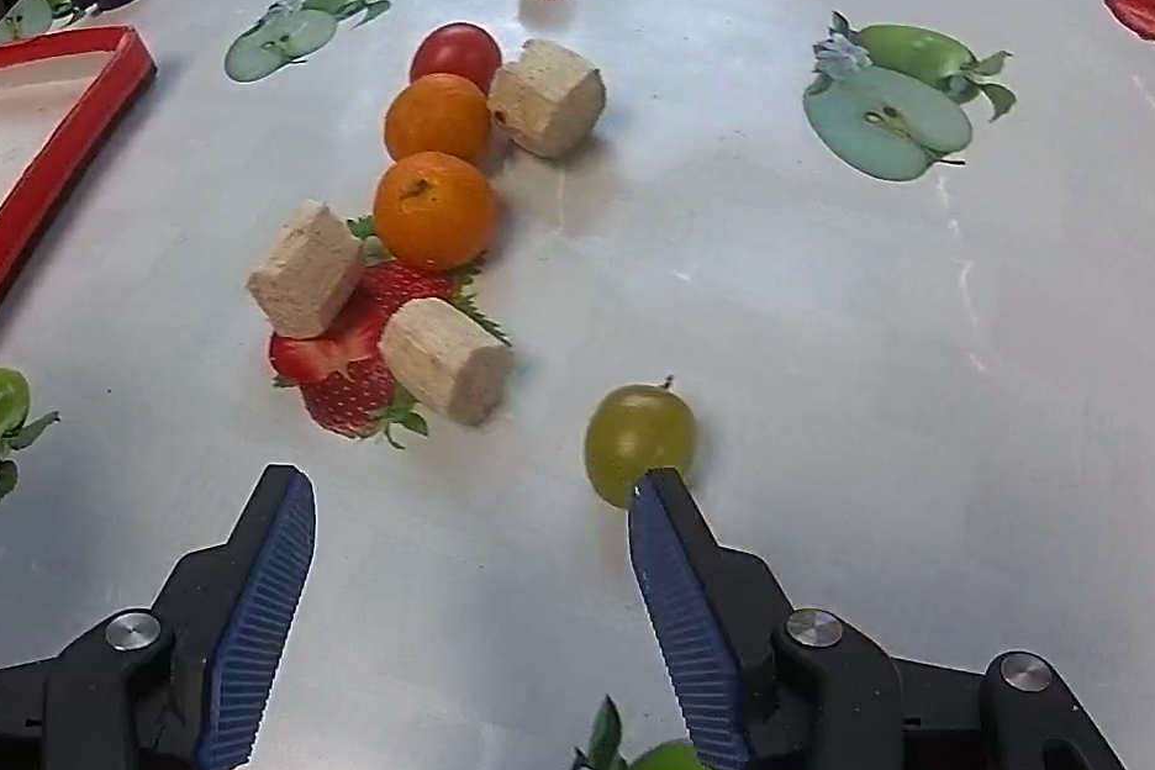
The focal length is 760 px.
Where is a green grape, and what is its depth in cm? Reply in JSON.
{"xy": [639, 442], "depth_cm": 15.7}
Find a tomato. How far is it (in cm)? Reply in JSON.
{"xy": [457, 57], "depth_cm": 25.2}
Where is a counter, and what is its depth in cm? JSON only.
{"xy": [880, 304], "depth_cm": 18.3}
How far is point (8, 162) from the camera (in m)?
0.341
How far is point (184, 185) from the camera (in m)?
0.291
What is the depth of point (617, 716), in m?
0.140
